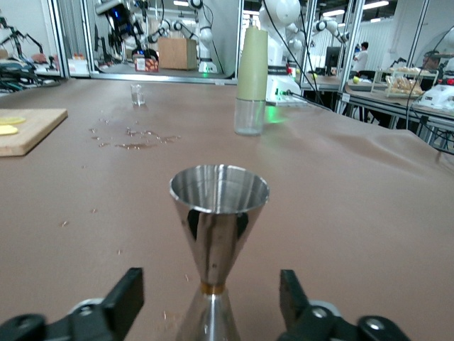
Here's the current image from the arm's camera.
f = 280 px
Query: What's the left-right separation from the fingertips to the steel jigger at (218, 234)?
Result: It's 0.6 cm right.
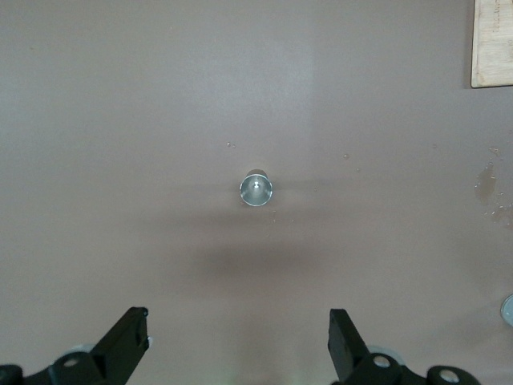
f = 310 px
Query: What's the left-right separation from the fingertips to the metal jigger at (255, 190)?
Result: It's 0.2 cm right.
